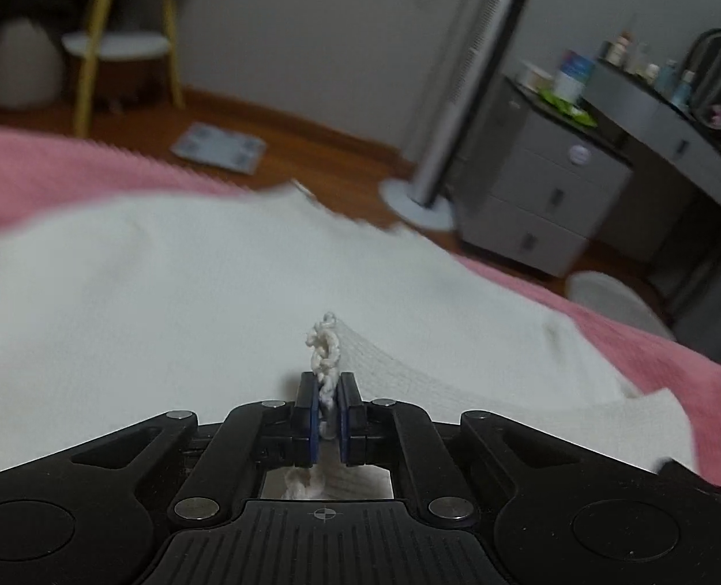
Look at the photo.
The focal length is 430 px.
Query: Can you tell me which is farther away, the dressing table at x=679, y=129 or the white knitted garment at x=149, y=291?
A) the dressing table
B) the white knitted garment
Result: A)
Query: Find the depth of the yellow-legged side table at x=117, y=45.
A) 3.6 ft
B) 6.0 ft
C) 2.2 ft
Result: A)
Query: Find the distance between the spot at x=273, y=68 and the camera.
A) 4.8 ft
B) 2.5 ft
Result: A)
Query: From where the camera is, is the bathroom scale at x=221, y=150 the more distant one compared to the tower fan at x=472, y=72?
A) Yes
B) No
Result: A)
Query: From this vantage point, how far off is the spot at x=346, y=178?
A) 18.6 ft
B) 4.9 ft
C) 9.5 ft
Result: B)
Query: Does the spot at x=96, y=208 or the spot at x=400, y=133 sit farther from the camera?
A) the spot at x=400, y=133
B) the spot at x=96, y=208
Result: A)
